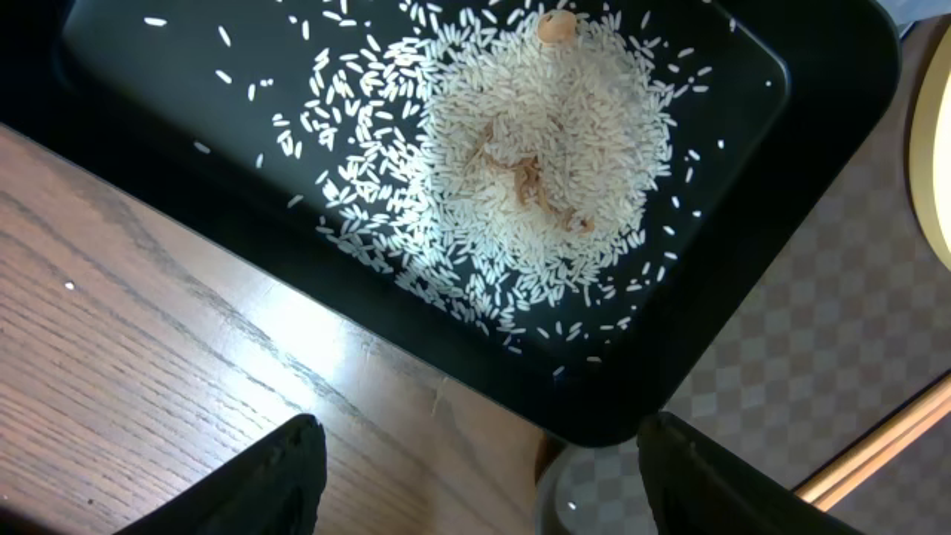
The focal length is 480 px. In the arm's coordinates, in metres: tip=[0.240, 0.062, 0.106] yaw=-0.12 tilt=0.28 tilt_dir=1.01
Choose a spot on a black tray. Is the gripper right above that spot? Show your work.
Black tray: pixel (834, 42)
Where the gripper would land: (444, 292)
Gap right in the image ≈ 0.144 m
Gap up in the image ≈ 0.100 m
Image right, in the arm's axes = (cos(yaw), sin(yaw)) = (cos(-0.12), sin(-0.12)) = (0.993, -0.120)
Image up, in the arm's axes = (-sin(yaw), cos(yaw)) = (0.120, 0.993)
Move = gap right × image right + gap up × image up = 0.144 × (0.993, -0.120) + 0.100 × (0.120, 0.993) = (0.155, 0.082) m
Target = tip + move = (0.240, 0.062) + (0.155, 0.082) = (0.395, 0.144) m
Distance to move = √(0.155² + 0.082²) = 0.175 m
Lined up (within 0.02 m)? 0.175 ≥ 0.02, so no
